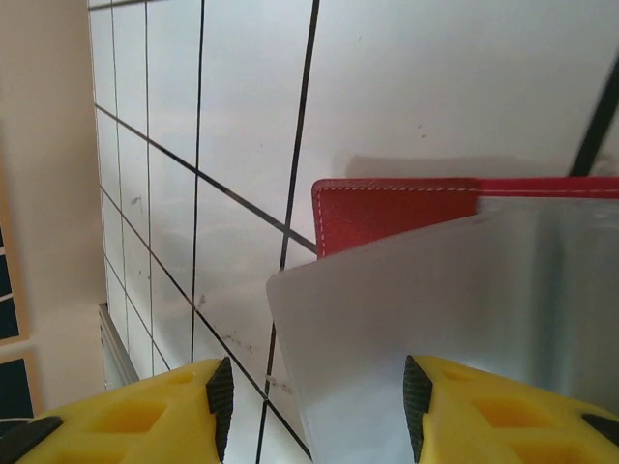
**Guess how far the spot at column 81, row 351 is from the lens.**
The depth is 64.4 centimeters.

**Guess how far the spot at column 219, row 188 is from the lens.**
The depth is 21.9 centimeters.

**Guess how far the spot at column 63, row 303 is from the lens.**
The depth is 59.2 centimeters.

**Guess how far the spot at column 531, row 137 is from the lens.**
The depth is 8.8 centimeters.

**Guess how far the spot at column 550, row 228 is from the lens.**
The depth is 8.3 centimeters.

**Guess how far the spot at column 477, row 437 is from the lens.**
The depth is 5.6 centimeters.

